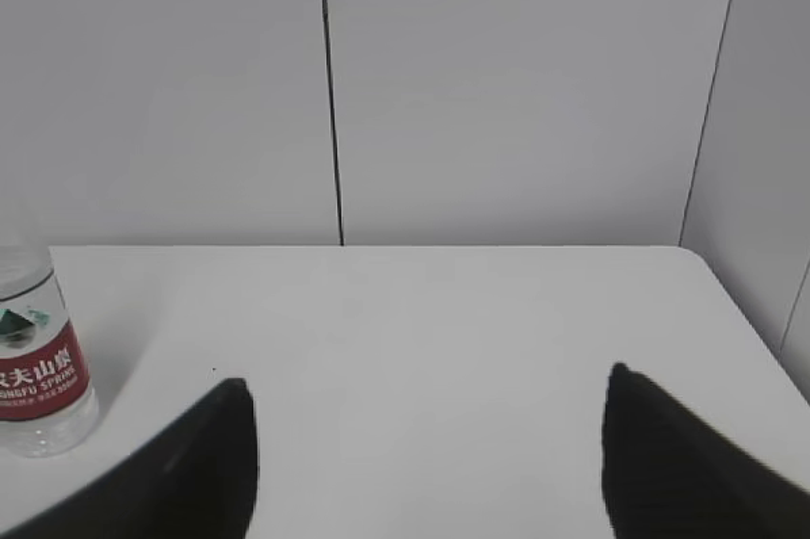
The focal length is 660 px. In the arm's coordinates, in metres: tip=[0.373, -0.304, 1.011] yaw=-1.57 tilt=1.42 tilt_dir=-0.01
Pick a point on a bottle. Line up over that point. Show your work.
Bottle: pixel (41, 359)
Going straight down, the gripper lands: below the picture
Gap right in the picture ≈ -0.230 m
Gap up in the picture ≈ 0.240 m
Picture right, in the arm's axes = (cos(yaw), sin(yaw)) = (cos(-1.57), sin(-1.57)) = (0.001, -1.000)
Picture up, in the arm's axes = (-sin(yaw), cos(yaw)) = (1.000, 0.001)
Move = gap right · picture right + gap up · picture up = -0.230 · (0.001, -1.000) + 0.240 · (1.000, 0.001) = (0.240, 0.230) m
New position = tip + move = (0.373, -0.304) + (0.240, 0.230) = (0.613, -0.074) m
Length of the move = √(0.240² + 0.230²) = 0.332 m
Lined up before moving (within 0.02 m)? 0.332 ≥ 0.02, so no
